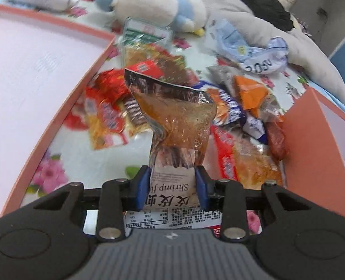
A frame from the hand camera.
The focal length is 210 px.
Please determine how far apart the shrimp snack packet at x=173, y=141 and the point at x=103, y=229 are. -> My estimate is 0.096 m.
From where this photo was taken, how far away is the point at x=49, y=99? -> 0.243 m.
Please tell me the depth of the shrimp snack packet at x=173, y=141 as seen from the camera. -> Estimated at 0.152 m.
